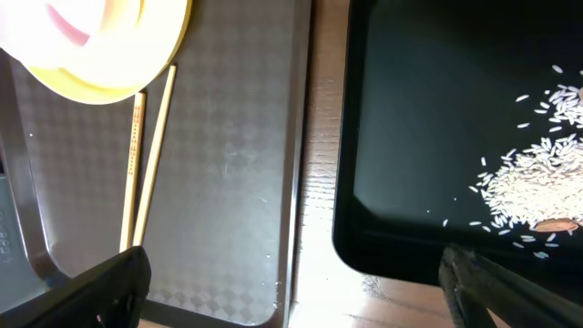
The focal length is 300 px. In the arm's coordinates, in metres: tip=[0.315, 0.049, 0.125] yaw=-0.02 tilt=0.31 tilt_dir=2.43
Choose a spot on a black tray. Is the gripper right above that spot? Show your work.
Black tray: pixel (446, 57)
Where the gripper would land: (332, 168)
Error right in the image ≈ 0.068 m
Error up in the image ≈ 0.078 m
Image right, in the arm's axes = (cos(yaw), sin(yaw)) = (cos(-0.02), sin(-0.02)) = (1.000, -0.020)
Image up, in the arm's axes = (-sin(yaw), cos(yaw)) = (0.020, 1.000)
Move = error right × image right + error up × image up = 0.068 × (1.000, -0.020) + 0.078 × (0.020, 1.000) = (0.070, 0.077) m
Goal = tip + move = (0.315, 0.049) + (0.070, 0.077) = (0.385, 0.126) m
Length of the move = √(0.070² + 0.077²) = 0.104 m
Lined up (within 0.02 m)? 0.104 ≥ 0.02, so no
